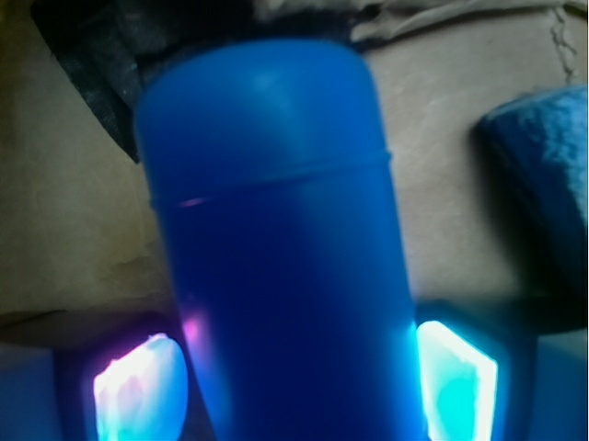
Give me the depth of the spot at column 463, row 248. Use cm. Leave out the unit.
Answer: 6.3
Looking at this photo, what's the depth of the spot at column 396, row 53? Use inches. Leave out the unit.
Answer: 2.4
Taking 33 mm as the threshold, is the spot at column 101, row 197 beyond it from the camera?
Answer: yep
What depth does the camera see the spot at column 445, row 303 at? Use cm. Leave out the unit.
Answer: 6.3
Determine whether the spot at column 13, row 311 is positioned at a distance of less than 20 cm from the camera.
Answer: yep
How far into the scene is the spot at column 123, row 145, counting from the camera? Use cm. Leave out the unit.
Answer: 6.5
